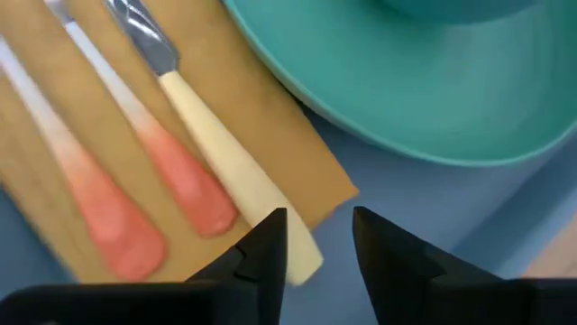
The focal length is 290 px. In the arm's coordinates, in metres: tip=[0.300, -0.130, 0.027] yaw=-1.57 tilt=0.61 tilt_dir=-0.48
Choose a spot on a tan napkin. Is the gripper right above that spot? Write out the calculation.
Tan napkin: pixel (90, 117)
Going straight down, the gripper lands at: (300, 217)
Error right in the picture ≈ -0.086 m
Error up in the picture ≈ 0.039 m
Picture right, in the arm's axes = (cos(yaw), sin(yaw)) = (cos(-1.57), sin(-1.57)) = (0.001, -1.000)
Picture up, in the arm's axes = (-sin(yaw), cos(yaw)) = (1.000, 0.001)
Move = error right * picture right + error up * picture up = -0.086 * (0.001, -1.000) + 0.039 * (1.000, 0.001) = (0.039, 0.086) m
Goal = tip + move = (0.300, -0.130) + (0.039, 0.086) = (0.339, -0.044) m
Length of the move = sqrt(0.039^2 + 0.086^2) = 0.094 m
Lined up (within 0.02 m)? 0.094 >= 0.02, so no
